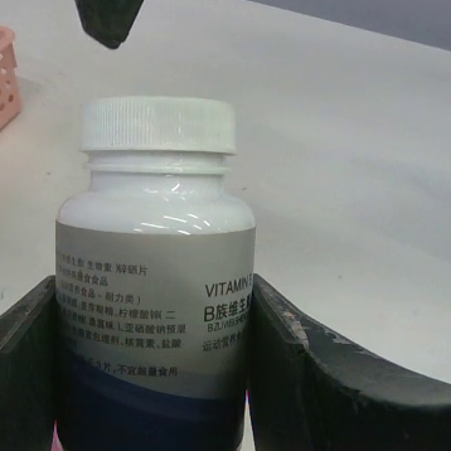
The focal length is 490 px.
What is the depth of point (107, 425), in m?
0.106
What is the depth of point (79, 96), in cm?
50.8
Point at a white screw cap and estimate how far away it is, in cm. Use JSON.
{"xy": [155, 124], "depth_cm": 10.3}
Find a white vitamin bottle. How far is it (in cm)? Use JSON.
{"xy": [154, 248], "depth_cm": 10.0}
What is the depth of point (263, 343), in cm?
11.1
